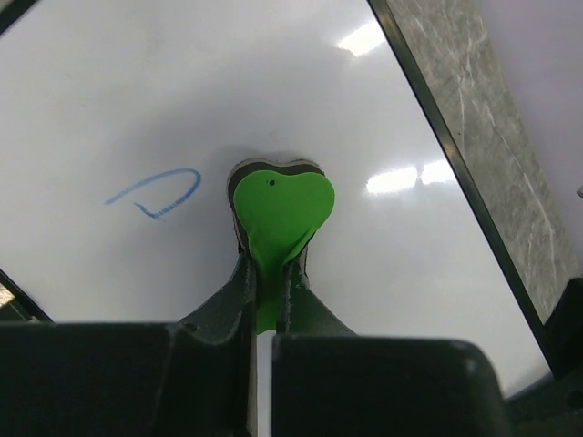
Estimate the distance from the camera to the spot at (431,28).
Roughly 37.5 cm from the viewpoint.
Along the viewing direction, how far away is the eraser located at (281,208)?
It's 12.6 cm away.
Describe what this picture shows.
A dark gripper holds a green-topped object with a dark edge against a glossy white board that has a small blue pen mark on it.
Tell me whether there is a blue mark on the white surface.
Yes, there is a curved blue mark on it.
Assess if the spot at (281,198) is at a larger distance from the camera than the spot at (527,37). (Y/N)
N
